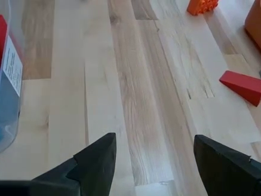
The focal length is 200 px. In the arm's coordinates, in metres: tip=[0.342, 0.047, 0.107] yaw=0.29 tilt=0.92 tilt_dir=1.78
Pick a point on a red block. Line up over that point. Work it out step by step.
Red block: at (244, 86)
Spot straight below the gripper: (137, 182)
Gap right in the picture ≈ 0.148 m
Gap up in the picture ≈ 0.128 m
Picture right, in the arm's axes = (cos(yaw), sin(yaw)) = (cos(0.29), sin(0.29)) = (0.958, 0.286)
Picture up, in the arm's axes = (-sin(yaw), cos(yaw)) = (-0.286, 0.958)
Move = gap right · picture right + gap up · picture up = 0.148 · (0.958, 0.286) + 0.128 · (-0.286, 0.958) = (0.105, 0.165) m
Goal = tip + move = (0.342, 0.047) + (0.105, 0.165) = (0.447, 0.212) m
Length of the move = √(0.105² + 0.165²) = 0.196 m
Already lined up (within 0.02 m)? 0.196 ≥ 0.02, so no
